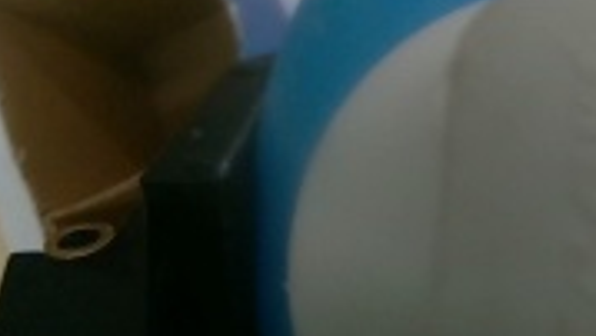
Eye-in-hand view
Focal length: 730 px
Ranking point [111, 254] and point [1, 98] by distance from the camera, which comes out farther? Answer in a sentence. I'd go with point [1, 98].
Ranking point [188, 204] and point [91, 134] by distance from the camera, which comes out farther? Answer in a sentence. I'd go with point [91, 134].
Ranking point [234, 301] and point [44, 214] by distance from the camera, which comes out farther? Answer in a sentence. I'd go with point [44, 214].
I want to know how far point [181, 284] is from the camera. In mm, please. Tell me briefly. 82 mm, roughly.
